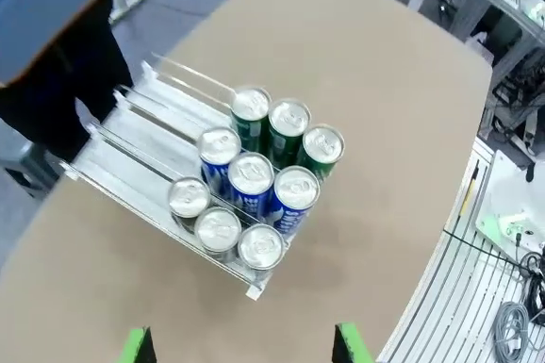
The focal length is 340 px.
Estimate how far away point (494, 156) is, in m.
0.69
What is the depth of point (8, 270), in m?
0.49
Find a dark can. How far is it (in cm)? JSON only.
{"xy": [250, 105], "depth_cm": 40.5}
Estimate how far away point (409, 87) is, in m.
0.58
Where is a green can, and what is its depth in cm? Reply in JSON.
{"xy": [323, 145], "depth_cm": 39.2}
